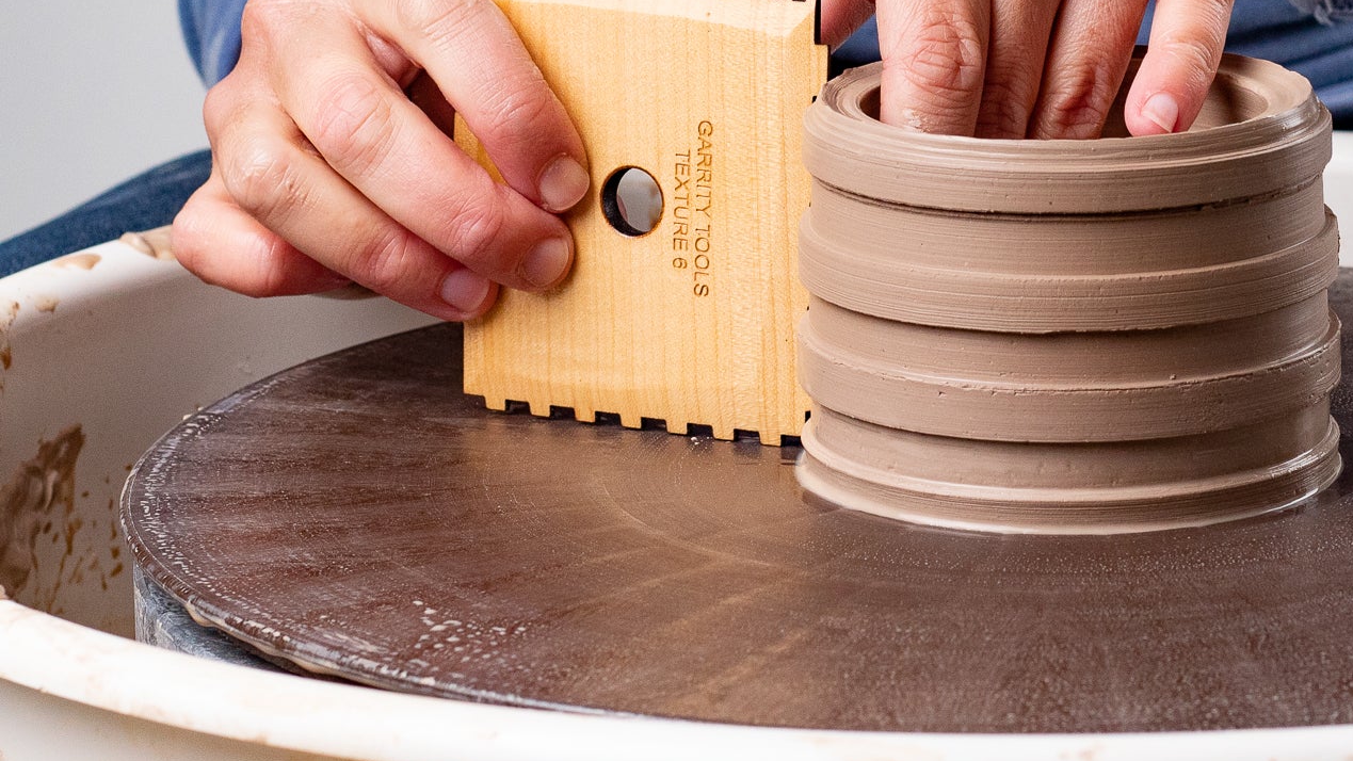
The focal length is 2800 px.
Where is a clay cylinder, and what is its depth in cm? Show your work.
Pixel: (1070, 313)
Edges: (799, 336), (1324, 300)
Span in pixels = √((1324 − 799)² + (336 − 300)²) = 526 px
Physical span ≈ 10.5 cm
Depth = focal length × physical span / span in pixels = 2800 × 10.5 / 526 = 55.9 cm
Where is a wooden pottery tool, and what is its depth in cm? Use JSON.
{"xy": [665, 209], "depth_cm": 63.2}
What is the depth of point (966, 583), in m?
0.534
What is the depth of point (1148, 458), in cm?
55.6
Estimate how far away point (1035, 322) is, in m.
0.546
